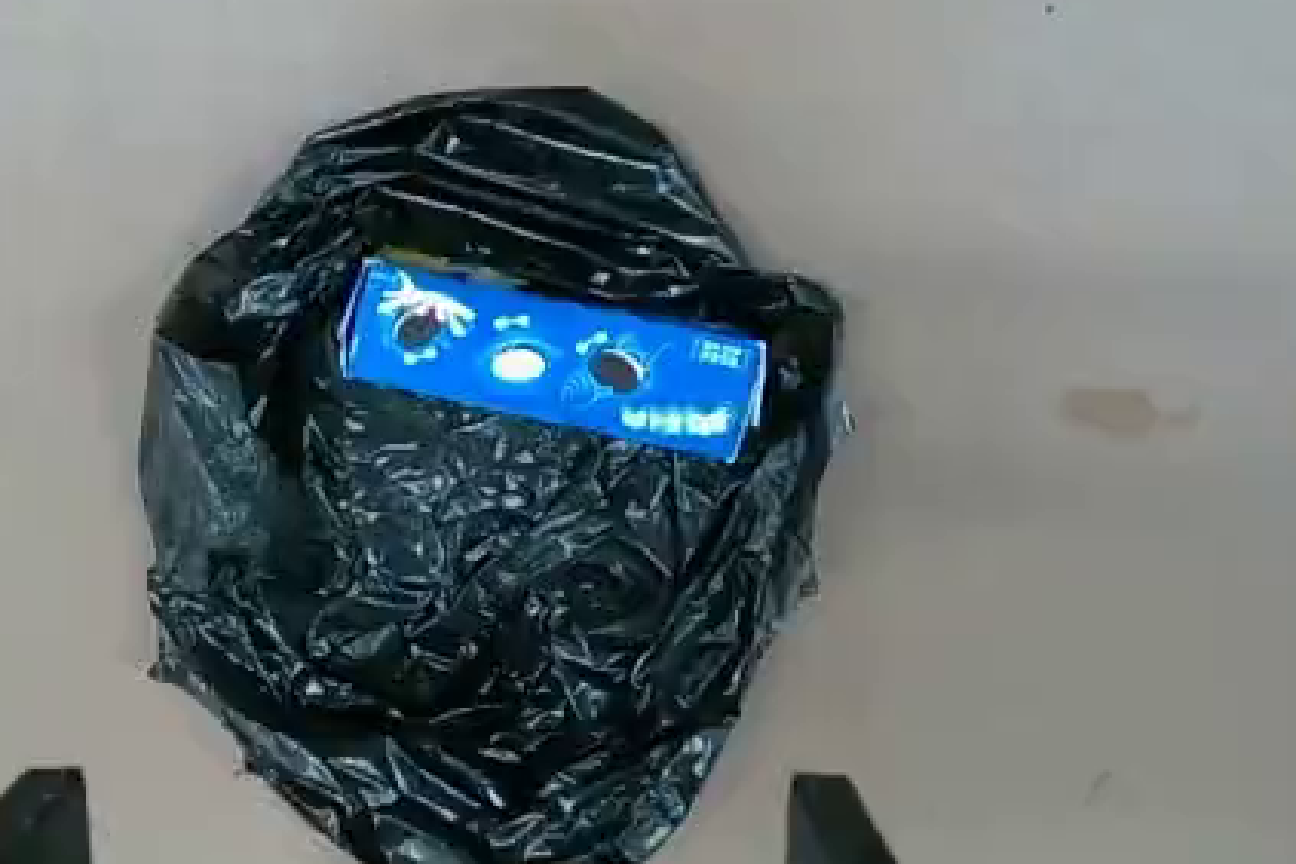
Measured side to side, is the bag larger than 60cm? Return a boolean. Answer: false
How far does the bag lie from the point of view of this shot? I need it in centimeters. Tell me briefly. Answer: It's roughly 60.0cm from the lens.
